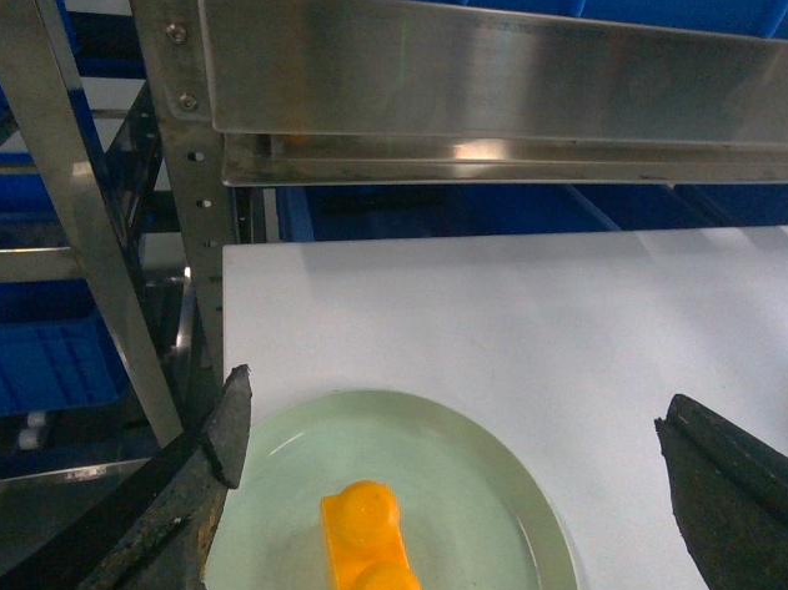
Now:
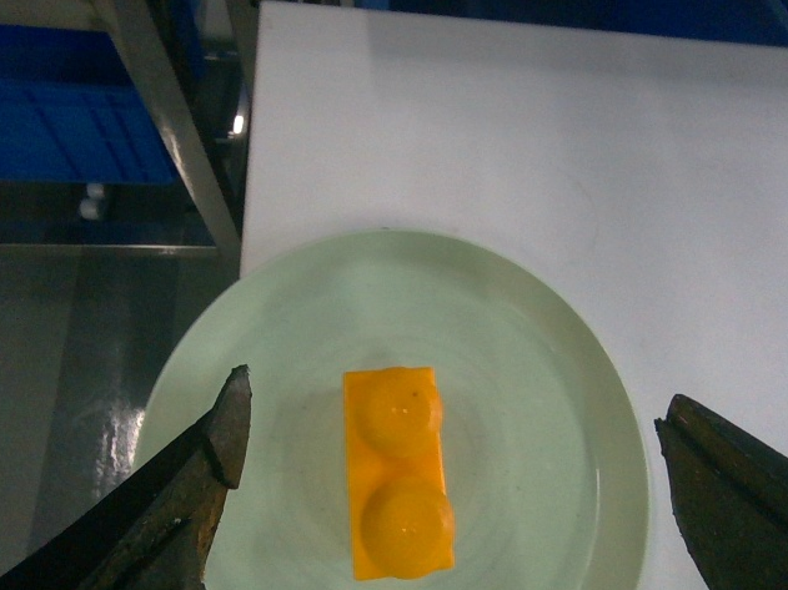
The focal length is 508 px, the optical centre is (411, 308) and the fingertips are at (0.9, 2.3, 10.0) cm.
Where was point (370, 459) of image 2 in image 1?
[349, 559]
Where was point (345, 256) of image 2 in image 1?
[307, 417]
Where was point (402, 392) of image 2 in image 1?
[367, 496]
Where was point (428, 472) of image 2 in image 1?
[396, 557]
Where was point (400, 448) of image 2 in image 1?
[370, 539]
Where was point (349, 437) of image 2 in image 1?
[331, 546]
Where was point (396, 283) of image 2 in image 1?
[350, 433]
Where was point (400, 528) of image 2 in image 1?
out of view
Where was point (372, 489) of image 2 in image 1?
[355, 578]
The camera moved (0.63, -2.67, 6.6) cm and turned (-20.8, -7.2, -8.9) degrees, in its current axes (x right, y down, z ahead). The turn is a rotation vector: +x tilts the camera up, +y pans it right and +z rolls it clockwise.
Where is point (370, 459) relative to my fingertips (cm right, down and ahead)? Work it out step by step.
In image 1: (349, 559)
Lens distortion: small
With the camera's turn undone = (349, 559) rotated by (20.8, 7.2, 8.9) degrees = (396, 350)
Parallax in y = 350 - 459 = -109 px
Pixels from centre = 350 - 308 = 42 px
Depth = (focal length * move down - pixels from centre * move ahead) / parallax = (508 * (-2.67) - 42 * 6.6) / (-109) = (-1356.36 - 277.2) / (-109) = -1633.56 / (-109) = 15.0 cm
Right of the camera = (x - centre x) * depth / focal length = (370 - 411) * 15.0 / 508 = -1.2 cm
Down from the camera = (y - centre y) * depth / focal length = (459 - 308) * 15.0 / 508 = 4.5 cm
Offset = (right, down, depth) - fingertips = (-1.2, 4.5, 15.0) - (0.9, 2.3, 10.0) = (-2.1, 2.2, 5.0) cm
Between the fingers? no
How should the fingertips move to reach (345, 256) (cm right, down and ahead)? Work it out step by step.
In image 1: (307, 417)
Lens distortion: small
With the camera's turn undone = (307, 417) rotated by (20.8, 7.2, 8.9) degrees = (372, 218)
Parallax in y = 218 - 256 = -38 px
Pixels from centre = 218 - 308 = -90 px
Depth = (focal length * move down - pixels from centre * move ahead) / parallax = (508 * (-2.67) - (-90) * 6.6) / (-38) = (-1356.36 - (-594)) / (-38) = -762.36 / (-38) = 20.1 cm
Right of the camera = (x - centre x) * depth / focal length = (345 - 411) * 20.1 / 508 = -2.6 cm
Down from the camera = (y - centre y) * depth / focal length = (256 - 308) * 20.1 / 508 = -2.1 cm
Offset = (right, down, depth) - fingertips = (-2.6, -2.1, 20.1) - (0.9, 2.3, 10.0) = (-3.5, -4.4, 10.1) cm
Between the fingers? no
